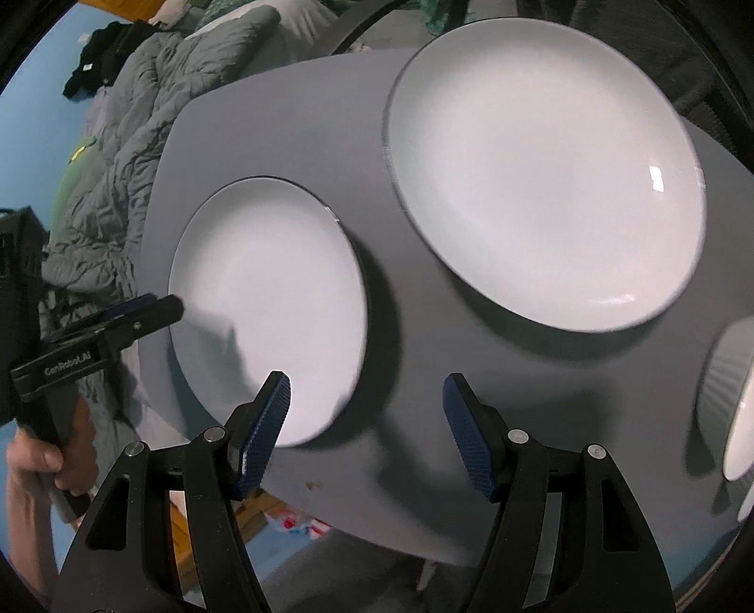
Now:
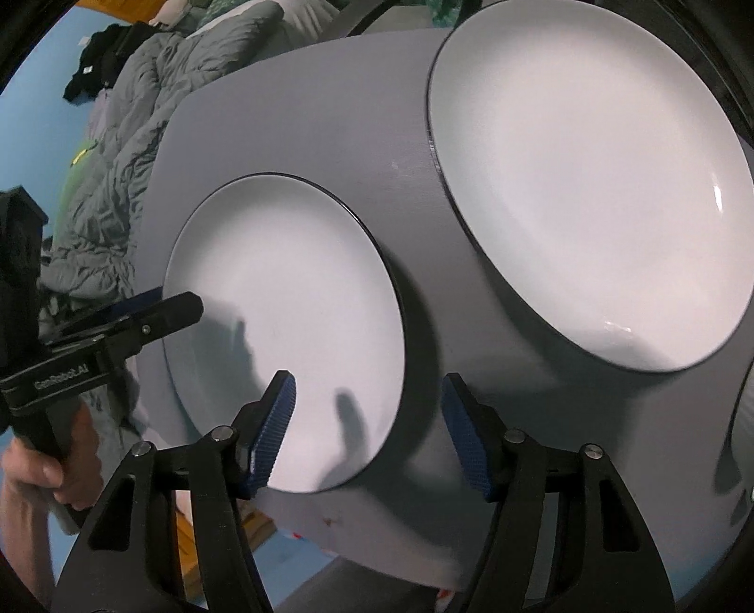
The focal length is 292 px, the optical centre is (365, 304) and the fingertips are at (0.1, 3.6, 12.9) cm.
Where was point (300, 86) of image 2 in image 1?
[289, 99]
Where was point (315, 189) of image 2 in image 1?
[302, 191]
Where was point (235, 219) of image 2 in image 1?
[232, 217]
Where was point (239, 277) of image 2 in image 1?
[233, 272]
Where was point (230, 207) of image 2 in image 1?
[227, 206]
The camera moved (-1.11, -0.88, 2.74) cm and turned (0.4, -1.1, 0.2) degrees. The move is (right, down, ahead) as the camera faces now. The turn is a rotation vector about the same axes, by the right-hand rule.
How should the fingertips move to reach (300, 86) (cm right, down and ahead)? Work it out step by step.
Same point in image 1: (289, 99)
Lens distortion: too large to triangulate
Depth: about 14.3 cm
Right of the camera: about -4.1 cm
Down from the camera: about -13.7 cm
Offset = (right, down, depth) - fingertips = (-4.1, -13.7, 14.3) - (0.1, 3.6, 12.9) = (-4.2, -17.3, 1.4) cm
Between the fingers? no
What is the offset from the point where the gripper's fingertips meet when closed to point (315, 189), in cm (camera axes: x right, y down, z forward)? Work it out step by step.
Same point in image 1: (302, 191)
Lens distortion: too large to triangulate
Depth: about 11.5 cm
Right of the camera: about -2.1 cm
Down from the camera: about -4.8 cm
Offset = (right, down, depth) - fingertips = (-2.1, -4.8, 11.5) - (0.1, 3.6, 12.9) = (-2.2, -8.4, -1.4) cm
Between the fingers? no
